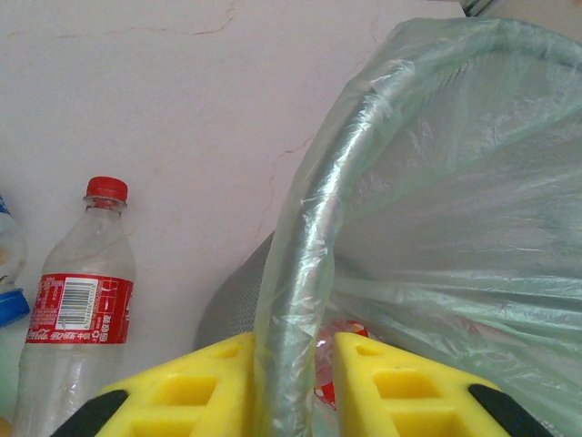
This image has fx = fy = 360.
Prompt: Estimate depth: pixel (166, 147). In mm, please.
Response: 354mm

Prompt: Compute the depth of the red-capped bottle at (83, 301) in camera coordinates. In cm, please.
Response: 24cm

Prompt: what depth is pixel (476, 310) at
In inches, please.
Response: 9in

